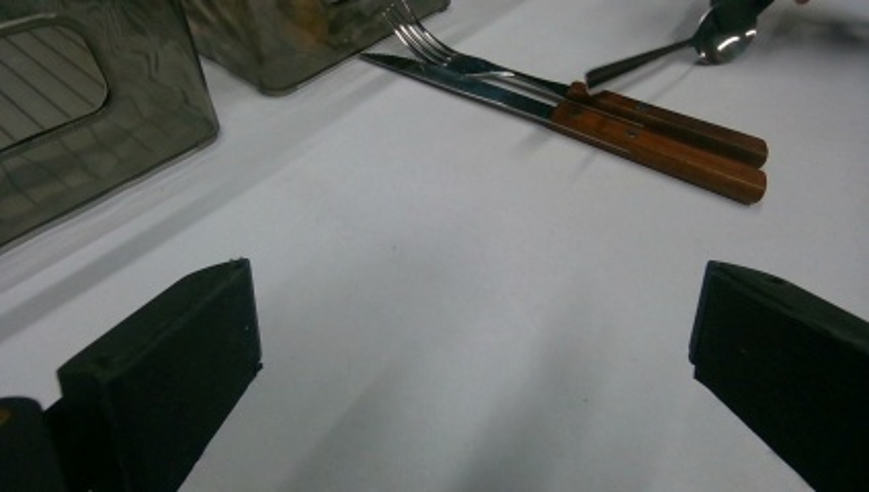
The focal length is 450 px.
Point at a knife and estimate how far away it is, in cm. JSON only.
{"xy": [722, 175], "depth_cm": 19.7}
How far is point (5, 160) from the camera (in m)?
0.133
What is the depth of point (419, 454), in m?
0.124
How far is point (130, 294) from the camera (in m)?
0.144
